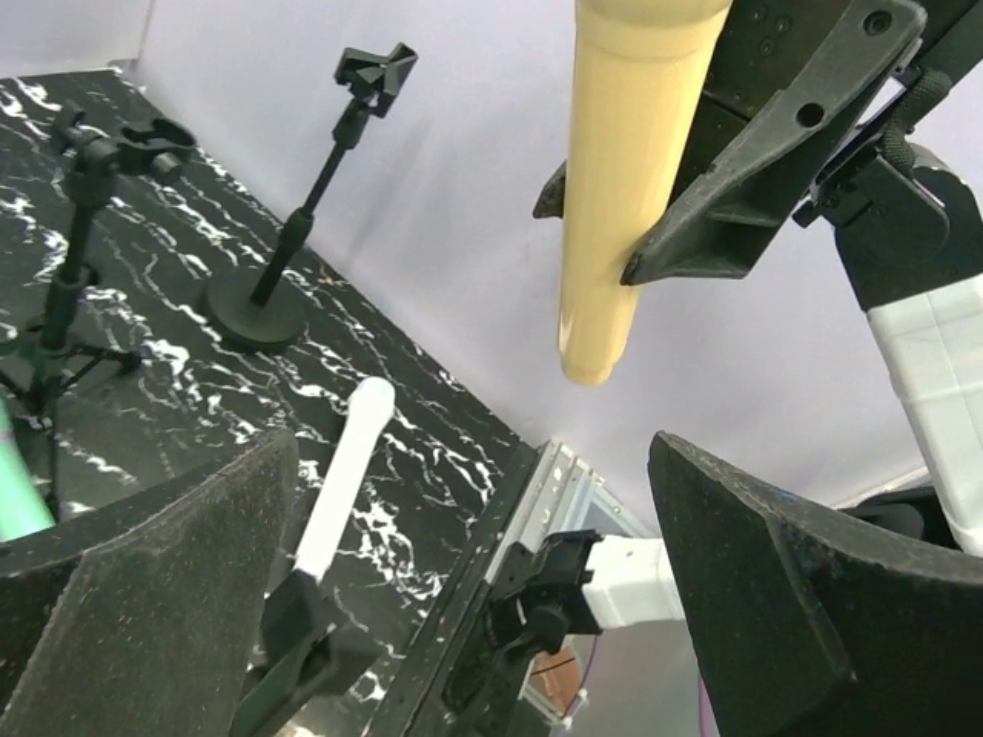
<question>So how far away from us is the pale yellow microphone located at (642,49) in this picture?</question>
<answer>5.4 in</answer>
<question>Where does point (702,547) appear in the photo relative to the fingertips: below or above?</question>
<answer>below</answer>
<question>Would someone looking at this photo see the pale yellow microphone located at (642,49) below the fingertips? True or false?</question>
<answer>false</answer>
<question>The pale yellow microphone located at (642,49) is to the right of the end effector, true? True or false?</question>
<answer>true</answer>
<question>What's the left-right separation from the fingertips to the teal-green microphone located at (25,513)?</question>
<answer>left by 12.0 in</answer>
